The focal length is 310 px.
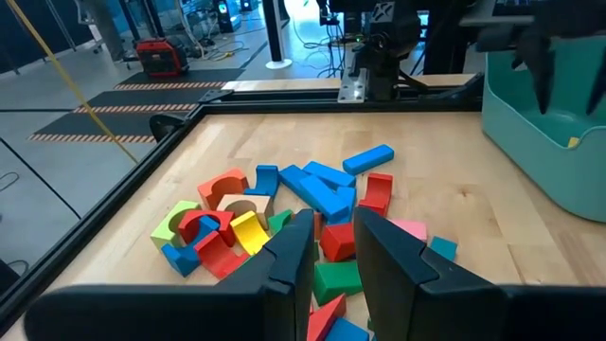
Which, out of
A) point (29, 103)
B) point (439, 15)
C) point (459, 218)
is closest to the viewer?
point (459, 218)

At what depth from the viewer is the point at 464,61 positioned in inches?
33.85

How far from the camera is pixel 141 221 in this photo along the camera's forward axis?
0.408 m

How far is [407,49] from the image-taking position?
1.655 feet

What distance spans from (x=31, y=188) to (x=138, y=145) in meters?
0.722

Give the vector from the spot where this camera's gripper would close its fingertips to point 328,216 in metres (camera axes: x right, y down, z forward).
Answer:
(0.015, 0.029, 0.238)

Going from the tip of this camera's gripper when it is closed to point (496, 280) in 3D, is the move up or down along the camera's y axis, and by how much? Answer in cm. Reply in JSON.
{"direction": "down", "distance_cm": 8.2}

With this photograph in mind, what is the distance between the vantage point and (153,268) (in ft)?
1.127

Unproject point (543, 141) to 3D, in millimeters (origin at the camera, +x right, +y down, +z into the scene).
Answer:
(268, -36, 343)

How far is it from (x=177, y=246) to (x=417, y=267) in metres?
0.332

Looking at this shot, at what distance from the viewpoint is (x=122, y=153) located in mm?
2304

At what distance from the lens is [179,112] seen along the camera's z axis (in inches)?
111.05

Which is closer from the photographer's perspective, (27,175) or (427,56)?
(427,56)

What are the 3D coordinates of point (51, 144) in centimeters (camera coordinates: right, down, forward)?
(-214.4, -24.8, 256.3)

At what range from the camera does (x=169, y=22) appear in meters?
4.615

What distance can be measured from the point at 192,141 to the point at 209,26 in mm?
5256

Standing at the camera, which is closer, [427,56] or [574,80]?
[574,80]

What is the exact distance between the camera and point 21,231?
5.650 feet

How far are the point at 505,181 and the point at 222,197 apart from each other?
372mm

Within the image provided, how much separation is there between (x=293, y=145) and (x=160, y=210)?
0.227 m

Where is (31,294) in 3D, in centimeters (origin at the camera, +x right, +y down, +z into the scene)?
(-29.1, 12.8, 32.4)

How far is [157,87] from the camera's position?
3425mm

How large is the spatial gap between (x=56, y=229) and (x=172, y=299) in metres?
2.183

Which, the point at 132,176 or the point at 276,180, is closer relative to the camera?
the point at 276,180

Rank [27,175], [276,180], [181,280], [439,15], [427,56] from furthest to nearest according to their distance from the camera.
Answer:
[27,175]
[427,56]
[439,15]
[276,180]
[181,280]

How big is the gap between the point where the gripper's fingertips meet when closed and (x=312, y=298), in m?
0.205

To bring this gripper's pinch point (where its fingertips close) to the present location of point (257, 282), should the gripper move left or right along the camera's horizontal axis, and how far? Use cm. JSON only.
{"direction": "left", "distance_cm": 2.0}
